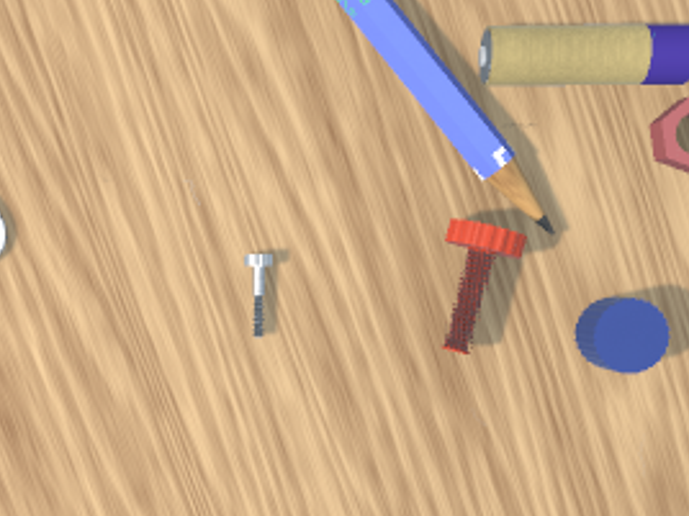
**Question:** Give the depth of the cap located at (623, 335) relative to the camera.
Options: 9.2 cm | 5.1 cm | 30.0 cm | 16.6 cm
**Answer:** 30.0 cm

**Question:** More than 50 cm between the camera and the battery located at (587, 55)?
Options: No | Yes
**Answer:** No

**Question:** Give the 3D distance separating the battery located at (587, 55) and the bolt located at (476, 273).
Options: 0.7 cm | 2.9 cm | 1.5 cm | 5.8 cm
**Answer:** 5.8 cm

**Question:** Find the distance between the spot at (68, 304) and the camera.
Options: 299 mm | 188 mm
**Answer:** 299 mm

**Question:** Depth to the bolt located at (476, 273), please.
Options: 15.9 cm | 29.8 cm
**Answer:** 29.8 cm

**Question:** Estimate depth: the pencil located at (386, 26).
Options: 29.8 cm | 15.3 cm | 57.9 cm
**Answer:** 29.8 cm

